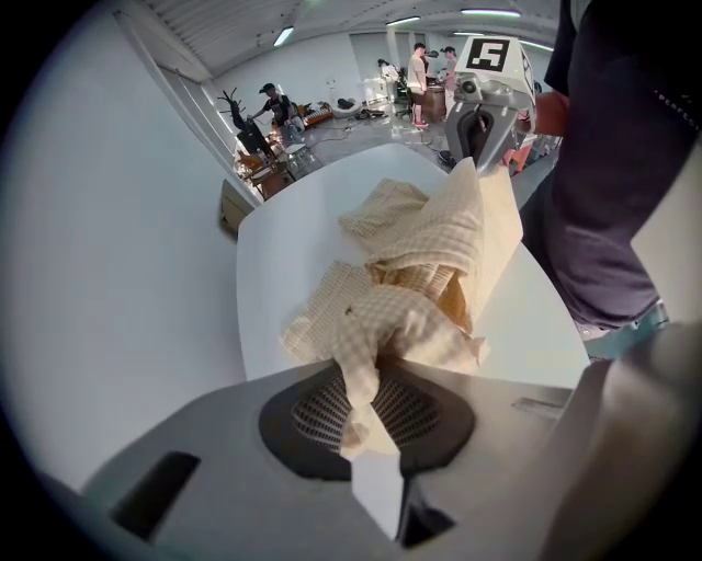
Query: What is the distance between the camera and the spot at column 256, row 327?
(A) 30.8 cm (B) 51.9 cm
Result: (A) 30.8 cm
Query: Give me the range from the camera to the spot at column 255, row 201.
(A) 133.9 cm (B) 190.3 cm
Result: (A) 133.9 cm
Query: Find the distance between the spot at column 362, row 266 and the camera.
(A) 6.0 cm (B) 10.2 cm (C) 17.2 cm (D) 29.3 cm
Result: (D) 29.3 cm
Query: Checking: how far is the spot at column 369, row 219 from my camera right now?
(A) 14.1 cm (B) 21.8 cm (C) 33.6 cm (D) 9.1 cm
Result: (C) 33.6 cm
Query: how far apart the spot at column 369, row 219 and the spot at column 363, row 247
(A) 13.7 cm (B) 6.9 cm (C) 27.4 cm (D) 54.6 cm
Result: (B) 6.9 cm
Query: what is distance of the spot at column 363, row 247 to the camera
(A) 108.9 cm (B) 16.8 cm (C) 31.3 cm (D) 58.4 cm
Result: (C) 31.3 cm
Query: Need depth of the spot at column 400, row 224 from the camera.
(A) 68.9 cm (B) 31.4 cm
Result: (B) 31.4 cm
